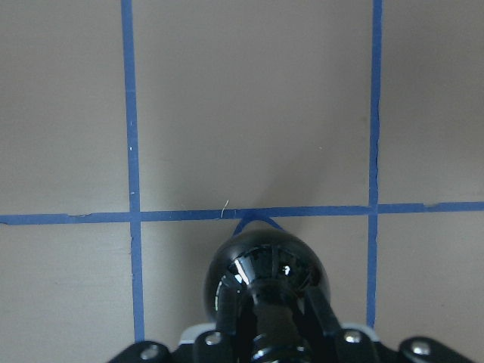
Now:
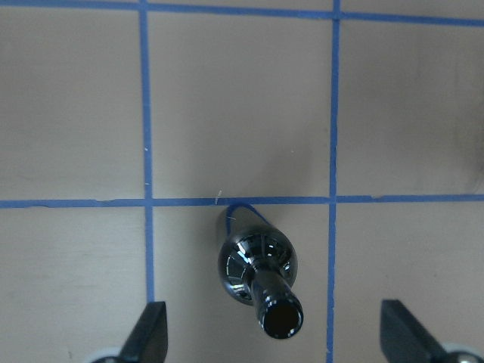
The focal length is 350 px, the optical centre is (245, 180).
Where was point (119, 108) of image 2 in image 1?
[94, 95]
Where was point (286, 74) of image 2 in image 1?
[311, 46]
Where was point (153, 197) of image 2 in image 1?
[142, 209]
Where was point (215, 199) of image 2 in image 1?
[220, 211]
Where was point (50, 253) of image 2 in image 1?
[11, 283]
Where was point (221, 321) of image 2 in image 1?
out of view
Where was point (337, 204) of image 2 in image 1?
[379, 215]
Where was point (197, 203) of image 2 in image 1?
[198, 217]
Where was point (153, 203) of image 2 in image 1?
[141, 217]
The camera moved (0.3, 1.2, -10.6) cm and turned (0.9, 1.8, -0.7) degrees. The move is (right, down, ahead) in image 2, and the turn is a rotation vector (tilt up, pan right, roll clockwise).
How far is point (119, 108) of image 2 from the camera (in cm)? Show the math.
Match in image 1: (94, 95)
Lens distortion: small
Corrected for the turn = (94, 95) rotated by (-0.9, -1.8, 0.7) degrees = (82, 98)
Parallax in x = 82 - 119 = -37 px
Pixels from centre = 82 - 245 = -163 px
Depth = (focal length * move right - pixels from centre * move ahead) / parallax = (350 * 0.3 - (-163) * (-10.6)) / (-37) = (105 - 1727.8) / (-37) = -1622.8 / (-37) = 43.9 cm
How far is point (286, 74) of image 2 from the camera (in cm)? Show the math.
Match in image 1: (311, 46)
Lens distortion: small
Corrected for the turn = (311, 46) rotated by (-0.9, -1.8, 0.7) degrees = (301, 54)
Parallax in y = 54 - 74 = -20 px
Pixels from centre = 54 - 180 = -126 px
Depth = (focal length * move down - pixels from centre * move ahead) / parallax = (350 * 1.2 - (-126) * (-10.6)) / (-20) = (420 - 1335.6) / (-20) = -915.6 / (-20) = 45.8 cm
